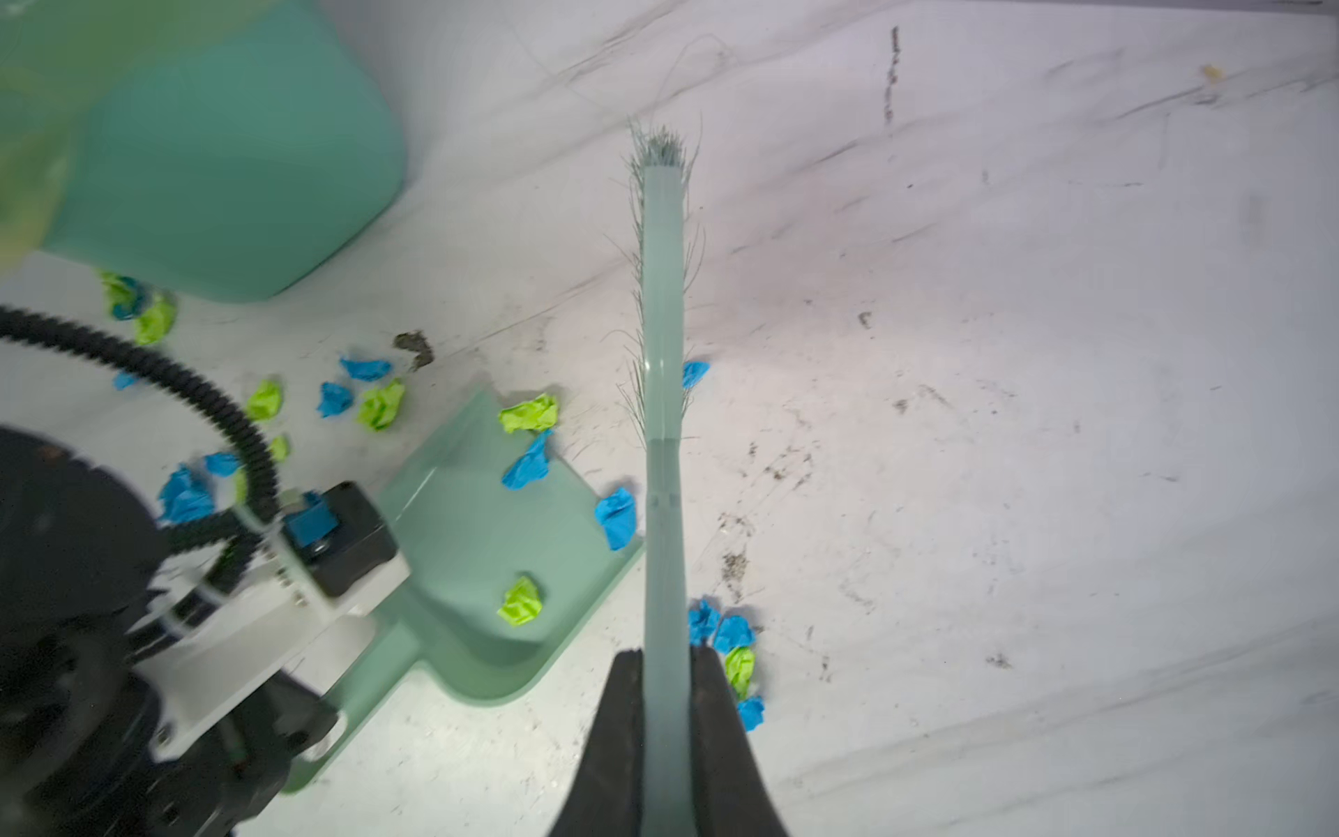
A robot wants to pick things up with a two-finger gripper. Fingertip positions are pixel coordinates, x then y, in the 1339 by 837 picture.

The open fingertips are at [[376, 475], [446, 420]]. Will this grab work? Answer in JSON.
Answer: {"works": false, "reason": "misses"}

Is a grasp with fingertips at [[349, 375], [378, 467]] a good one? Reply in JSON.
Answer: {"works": false, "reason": "slips"}

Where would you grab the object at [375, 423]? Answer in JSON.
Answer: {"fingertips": [[353, 432], [422, 379]]}

